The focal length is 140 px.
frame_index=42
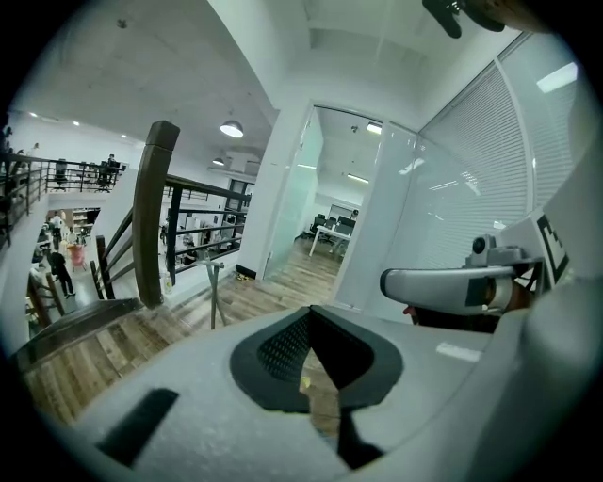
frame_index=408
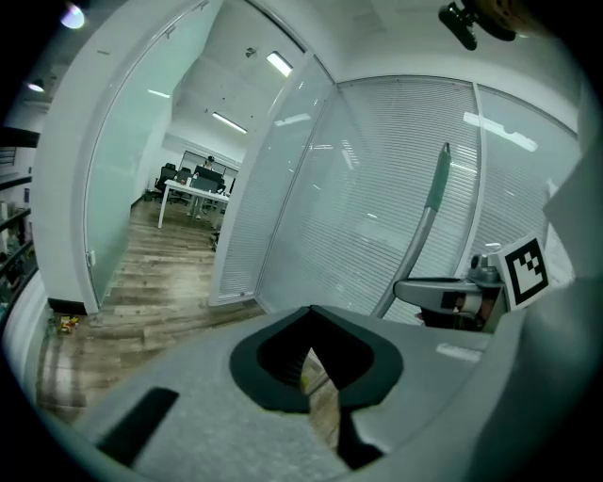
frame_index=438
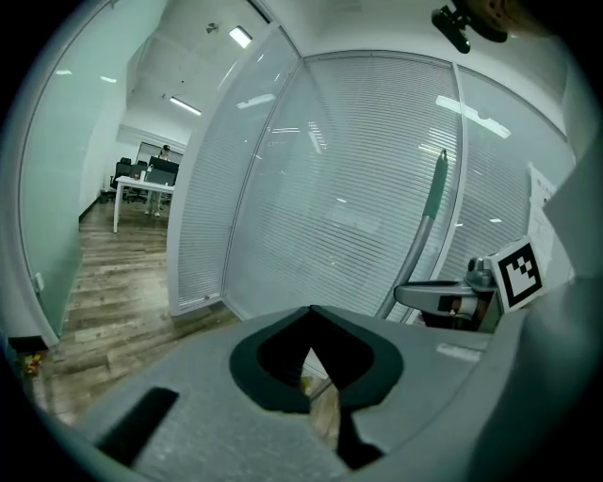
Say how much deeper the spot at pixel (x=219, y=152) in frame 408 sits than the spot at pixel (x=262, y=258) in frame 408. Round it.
2.6 m.
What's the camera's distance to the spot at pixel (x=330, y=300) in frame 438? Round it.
0.7 m.
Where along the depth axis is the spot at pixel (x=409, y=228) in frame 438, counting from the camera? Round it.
0.6 m.
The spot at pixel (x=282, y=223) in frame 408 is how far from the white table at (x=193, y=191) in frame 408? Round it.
2.1 m.
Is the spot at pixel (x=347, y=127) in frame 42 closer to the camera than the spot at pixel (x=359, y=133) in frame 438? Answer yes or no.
No.
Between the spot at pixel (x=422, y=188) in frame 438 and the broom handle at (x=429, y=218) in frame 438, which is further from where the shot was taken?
The spot at pixel (x=422, y=188) in frame 438.
